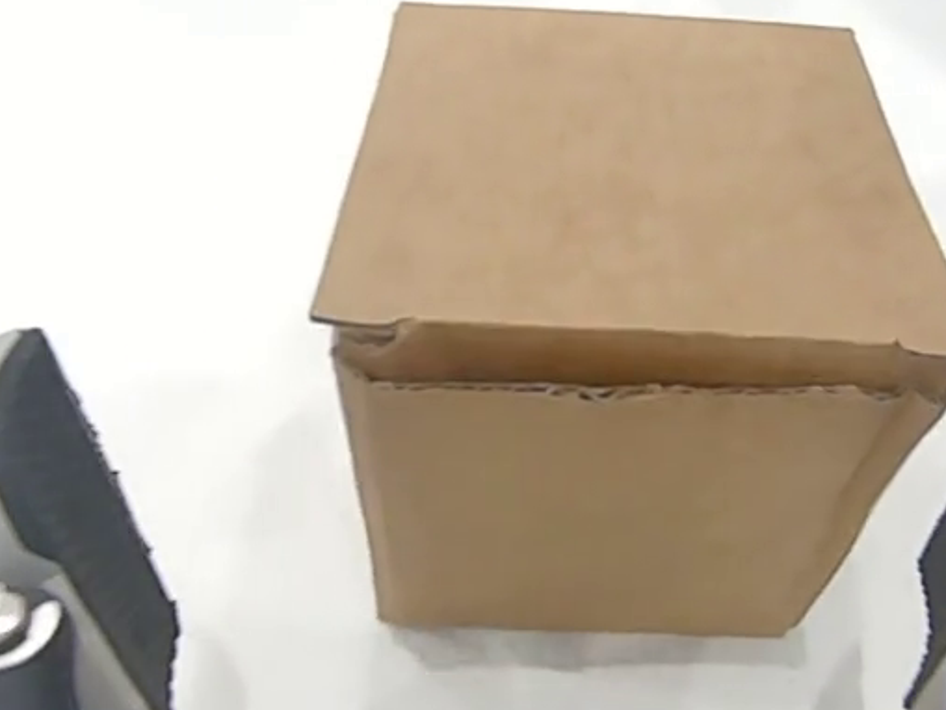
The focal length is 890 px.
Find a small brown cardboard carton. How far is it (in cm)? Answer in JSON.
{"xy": [638, 328], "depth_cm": 10.1}
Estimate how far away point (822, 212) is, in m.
0.115
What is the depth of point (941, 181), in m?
0.256
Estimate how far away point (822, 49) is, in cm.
13.9
